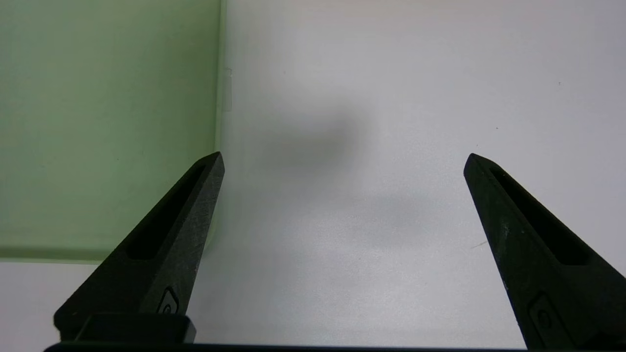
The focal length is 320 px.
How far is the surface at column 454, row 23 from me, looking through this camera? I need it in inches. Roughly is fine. 9 in
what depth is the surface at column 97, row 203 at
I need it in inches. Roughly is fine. 9 in
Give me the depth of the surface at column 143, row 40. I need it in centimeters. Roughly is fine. 23 cm
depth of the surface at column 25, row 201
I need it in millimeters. 223 mm
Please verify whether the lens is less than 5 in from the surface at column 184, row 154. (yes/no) no
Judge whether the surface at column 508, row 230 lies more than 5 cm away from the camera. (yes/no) yes
